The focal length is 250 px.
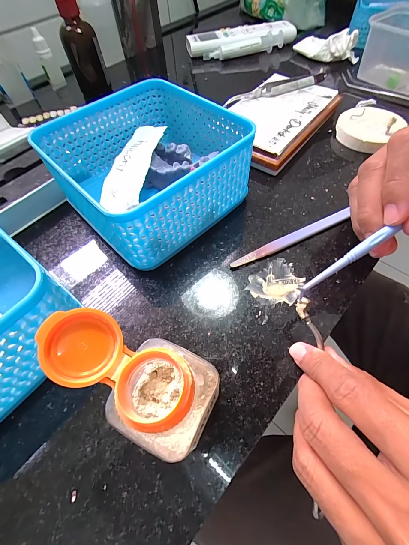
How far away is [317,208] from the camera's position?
0.227m

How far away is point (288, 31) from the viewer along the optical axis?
0.404 m

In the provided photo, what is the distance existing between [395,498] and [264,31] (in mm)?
556

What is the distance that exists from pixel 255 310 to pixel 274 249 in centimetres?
5.5

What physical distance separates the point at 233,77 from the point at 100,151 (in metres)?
0.316

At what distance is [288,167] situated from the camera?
0.257 m

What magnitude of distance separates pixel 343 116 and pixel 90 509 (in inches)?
15.39

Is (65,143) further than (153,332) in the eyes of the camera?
Yes

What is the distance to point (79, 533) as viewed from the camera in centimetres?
12.1

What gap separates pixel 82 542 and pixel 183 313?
123mm

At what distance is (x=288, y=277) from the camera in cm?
19.0

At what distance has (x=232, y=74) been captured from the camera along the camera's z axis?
16.38 inches

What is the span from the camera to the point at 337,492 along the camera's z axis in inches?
4.17

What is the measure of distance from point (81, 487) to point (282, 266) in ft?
0.598

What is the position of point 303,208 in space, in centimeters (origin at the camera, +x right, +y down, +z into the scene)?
(9.0, -5.8, 22.8)

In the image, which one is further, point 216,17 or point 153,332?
point 216,17

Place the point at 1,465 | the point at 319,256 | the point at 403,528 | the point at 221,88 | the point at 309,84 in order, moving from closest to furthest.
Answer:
the point at 403,528, the point at 1,465, the point at 319,256, the point at 309,84, the point at 221,88

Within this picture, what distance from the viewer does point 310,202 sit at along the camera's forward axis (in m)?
0.231

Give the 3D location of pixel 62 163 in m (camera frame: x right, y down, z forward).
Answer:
(-0.125, -0.096, 0.222)

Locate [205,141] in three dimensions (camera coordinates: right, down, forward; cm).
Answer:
(0.1, -12.3, 23.6)

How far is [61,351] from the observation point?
98mm

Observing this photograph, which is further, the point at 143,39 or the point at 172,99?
the point at 143,39

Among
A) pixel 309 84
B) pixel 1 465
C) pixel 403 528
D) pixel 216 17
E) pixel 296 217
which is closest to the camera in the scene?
pixel 403 528
